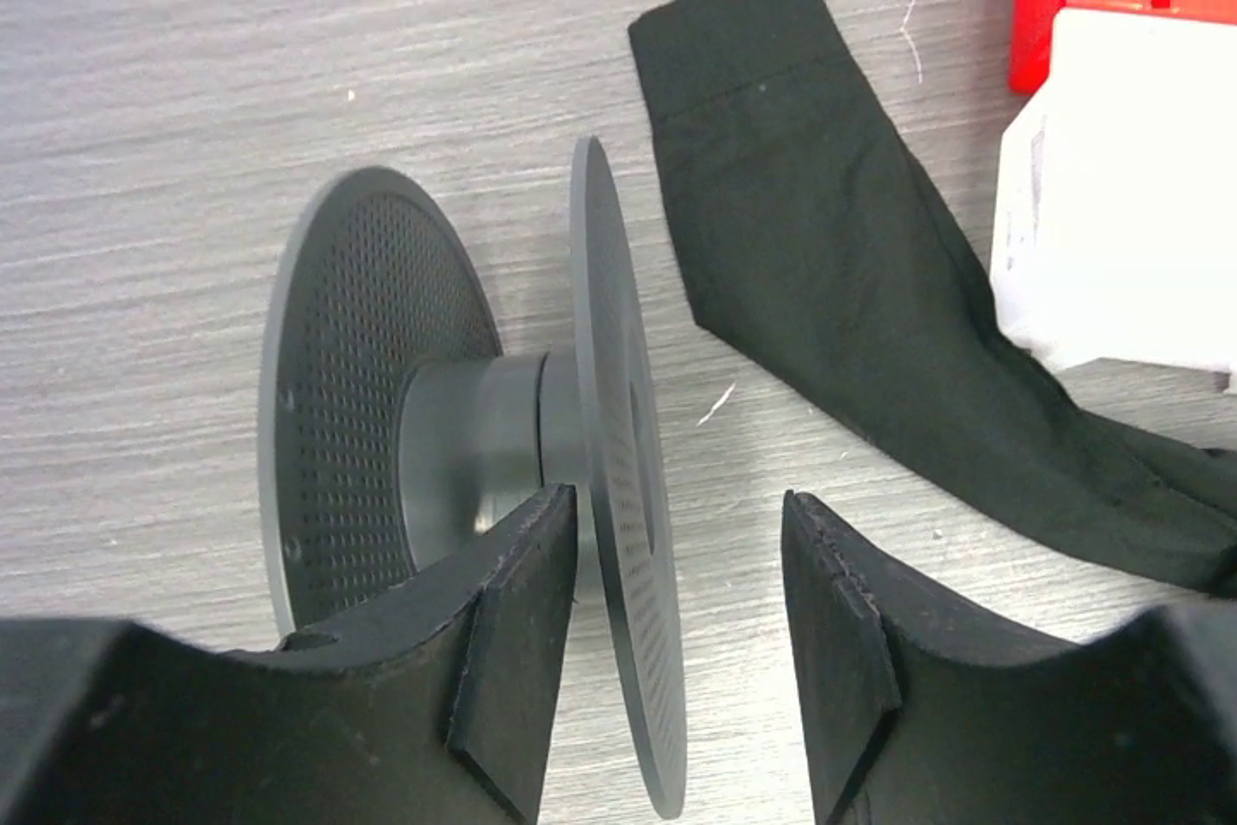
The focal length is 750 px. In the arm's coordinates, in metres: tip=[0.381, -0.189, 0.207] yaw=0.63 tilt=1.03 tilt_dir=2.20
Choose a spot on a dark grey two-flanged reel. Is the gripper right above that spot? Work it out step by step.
Dark grey two-flanged reel: at (423, 428)
Going straight down, the gripper lands at: (684, 522)
Error right in the picture ≈ -0.069 m
Error up in the picture ≈ 0.023 m
Picture right, in the arm's axes = (cos(yaw), sin(yaw)) = (cos(0.63), sin(0.63)) = (0.808, 0.589)
Picture up, in the arm's axes = (-sin(yaw), cos(yaw)) = (-0.589, 0.808)
Move = error right × picture right + error up × picture up = -0.069 × (0.808, 0.589) + 0.023 × (-0.589, 0.808) = (-0.069, -0.022) m
New position = tip + move = (0.381, -0.189) + (-0.069, -0.022) = (0.312, -0.211) m
Length of the move = √((-0.069)² + (-0.022)²) = 0.072 m
Lined up (within 0.02 m)? 0.072 ≥ 0.02, so no
